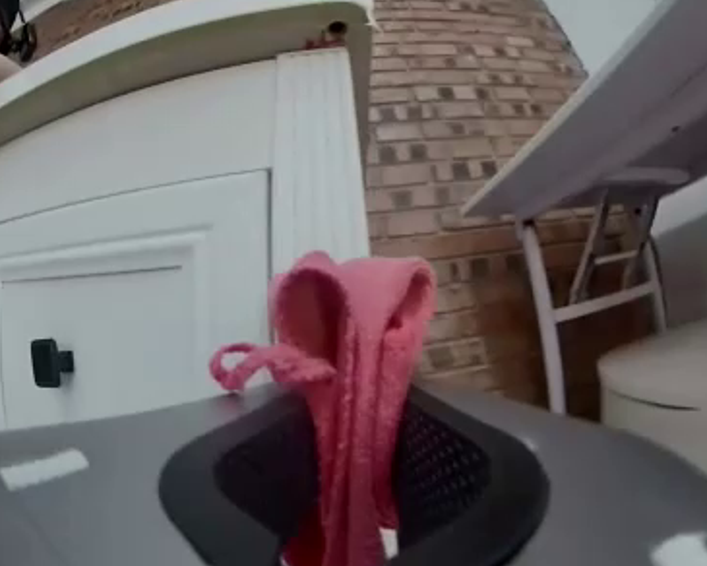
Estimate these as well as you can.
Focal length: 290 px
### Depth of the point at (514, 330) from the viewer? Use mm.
626 millimeters.

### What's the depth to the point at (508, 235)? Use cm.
64.8 centimeters.

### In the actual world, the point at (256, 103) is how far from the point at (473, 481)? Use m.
0.210 meters.

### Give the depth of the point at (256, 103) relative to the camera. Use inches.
6.3 inches.

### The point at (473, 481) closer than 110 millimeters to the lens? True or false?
True.

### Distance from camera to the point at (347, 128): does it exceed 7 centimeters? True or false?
True.

